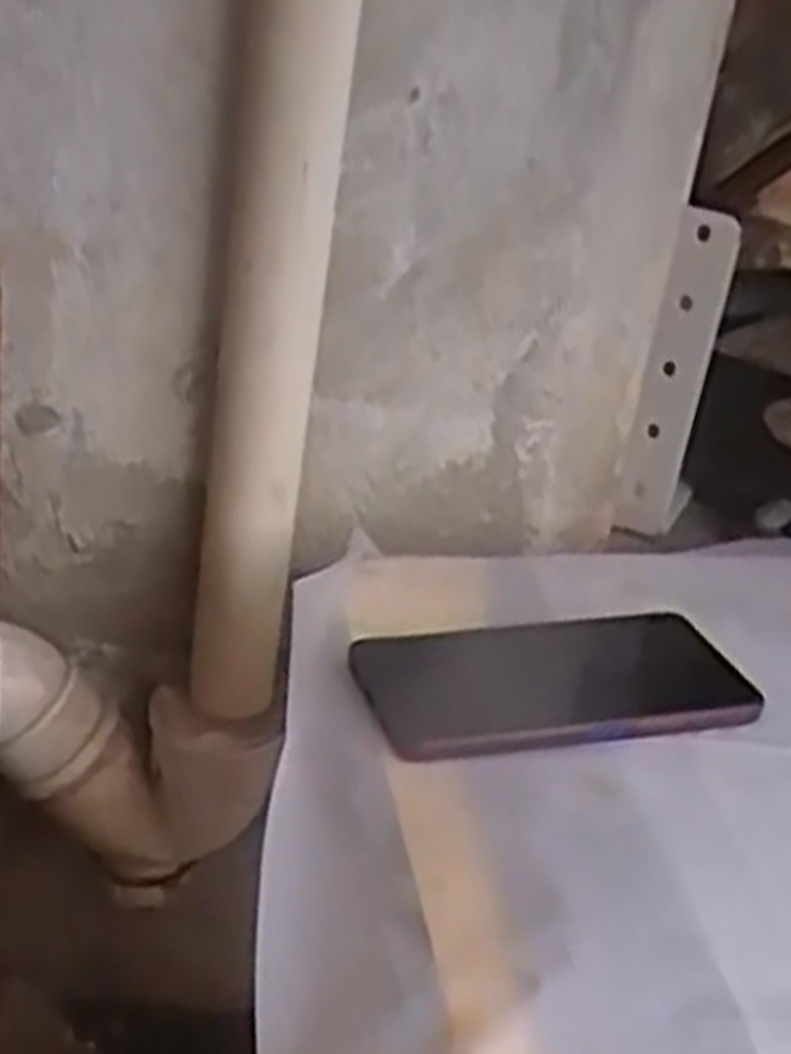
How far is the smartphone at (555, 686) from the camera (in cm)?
58.5
